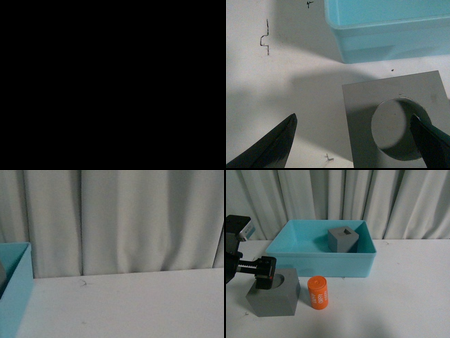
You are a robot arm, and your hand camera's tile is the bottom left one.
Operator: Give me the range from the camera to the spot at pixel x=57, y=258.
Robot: Somewhere near 63.2 centimeters.
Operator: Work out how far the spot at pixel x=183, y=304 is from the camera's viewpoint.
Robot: Close to 55.9 centimeters.
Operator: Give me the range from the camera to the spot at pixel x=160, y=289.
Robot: Estimated at 60.8 centimeters.
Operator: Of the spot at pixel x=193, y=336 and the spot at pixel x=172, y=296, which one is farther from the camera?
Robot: The spot at pixel x=172, y=296 is further.
